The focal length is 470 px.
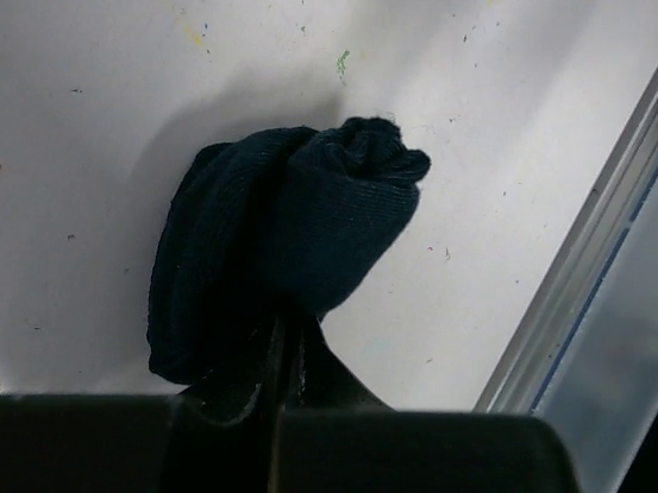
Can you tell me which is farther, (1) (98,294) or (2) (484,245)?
(2) (484,245)

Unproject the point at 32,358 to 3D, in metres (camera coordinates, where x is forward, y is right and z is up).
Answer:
(0.115, -0.076, -0.029)

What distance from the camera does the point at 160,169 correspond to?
12.3 centimetres

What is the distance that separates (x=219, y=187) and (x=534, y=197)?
0.666 ft

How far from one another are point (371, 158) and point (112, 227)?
0.07 m

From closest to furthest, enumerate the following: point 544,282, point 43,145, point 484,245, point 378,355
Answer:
point 43,145, point 378,355, point 484,245, point 544,282

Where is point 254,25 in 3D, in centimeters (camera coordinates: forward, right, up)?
(12.9, -2.1, 6.1)

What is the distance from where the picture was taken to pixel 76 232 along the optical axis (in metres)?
0.11

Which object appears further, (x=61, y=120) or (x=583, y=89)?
(x=583, y=89)

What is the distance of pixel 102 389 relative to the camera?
5.13 inches

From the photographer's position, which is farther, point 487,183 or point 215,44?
point 487,183

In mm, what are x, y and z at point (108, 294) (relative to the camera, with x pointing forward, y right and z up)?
(124, -60, -13)

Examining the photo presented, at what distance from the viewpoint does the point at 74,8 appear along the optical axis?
0.10 m

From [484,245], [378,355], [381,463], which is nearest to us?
[381,463]

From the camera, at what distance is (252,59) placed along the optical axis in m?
0.13

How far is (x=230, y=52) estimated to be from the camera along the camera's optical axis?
0.417 feet

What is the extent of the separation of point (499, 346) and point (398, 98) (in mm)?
183

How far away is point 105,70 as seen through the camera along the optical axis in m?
0.11

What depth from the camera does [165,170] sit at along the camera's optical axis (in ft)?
0.41

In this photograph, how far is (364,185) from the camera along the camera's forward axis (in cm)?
11.4

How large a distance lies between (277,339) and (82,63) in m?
0.08

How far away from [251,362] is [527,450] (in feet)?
0.23

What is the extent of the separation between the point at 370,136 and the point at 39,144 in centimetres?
8.0
